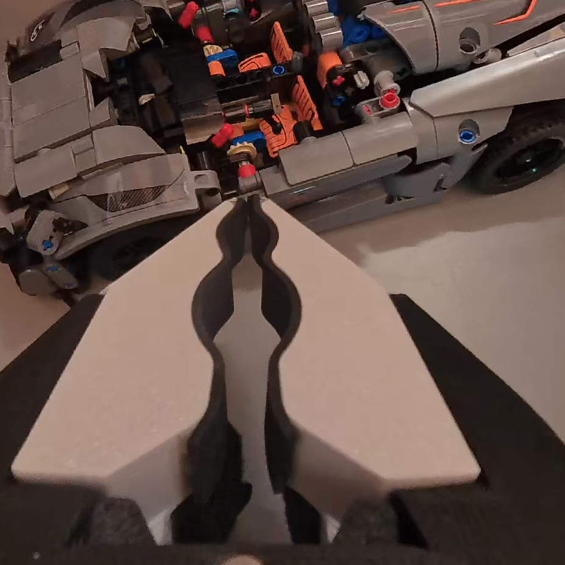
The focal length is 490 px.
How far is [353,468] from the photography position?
0.222 feet

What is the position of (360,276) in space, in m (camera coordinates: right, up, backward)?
(0.016, 0.002, -0.102)

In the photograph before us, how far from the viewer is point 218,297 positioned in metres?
0.10

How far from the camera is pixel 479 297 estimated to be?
0.678 ft

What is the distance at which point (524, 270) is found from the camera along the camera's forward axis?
21.1 centimetres

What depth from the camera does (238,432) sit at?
7.35 inches

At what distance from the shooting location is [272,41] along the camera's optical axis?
0.20 metres

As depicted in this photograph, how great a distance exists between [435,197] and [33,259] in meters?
0.16

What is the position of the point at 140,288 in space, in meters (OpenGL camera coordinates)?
(-0.028, -0.001, -0.094)

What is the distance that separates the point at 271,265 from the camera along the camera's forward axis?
103mm

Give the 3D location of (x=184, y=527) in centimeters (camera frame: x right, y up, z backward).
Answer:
(-3.5, -8.4, -17.4)

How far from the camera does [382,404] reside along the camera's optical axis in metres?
0.08

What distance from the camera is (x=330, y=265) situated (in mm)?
104
